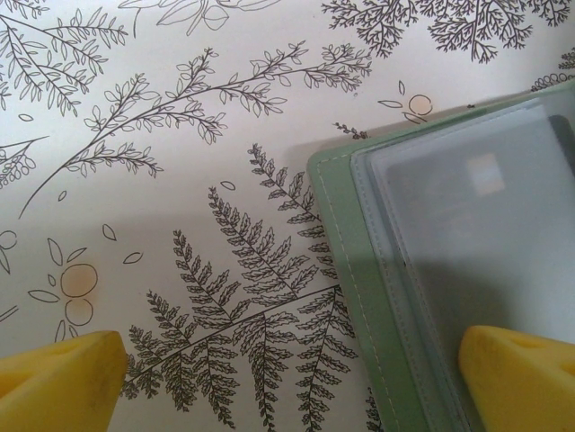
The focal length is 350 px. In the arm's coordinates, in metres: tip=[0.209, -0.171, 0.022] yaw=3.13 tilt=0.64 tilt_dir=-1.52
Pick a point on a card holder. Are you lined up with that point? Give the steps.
Card holder: pixel (467, 234)
Where the gripper would land if it went straight down: (299, 337)
Offset right in the image ≈ 0.049 m
Offset up in the image ≈ 0.029 m
Image right, in the arm's axes = (cos(yaw), sin(yaw)) = (cos(3.13), sin(3.13)) = (-1.000, 0.012)
Image up, in the arm's axes = (-sin(yaw), cos(yaw)) = (-0.012, -1.000)
Move = offset right * image right + offset up * image up = 0.049 * (-1.000, 0.012) + 0.029 * (-0.012, -1.000) = (-0.049, -0.028) m
Target = tip + move = (0.209, -0.171) + (-0.049, -0.028) = (0.160, -0.199) m
Distance to move = sqrt((-0.049)^2 + (-0.028)^2) = 0.056 m
Lined up (within 0.02 m)? 0.056 >= 0.02, so no
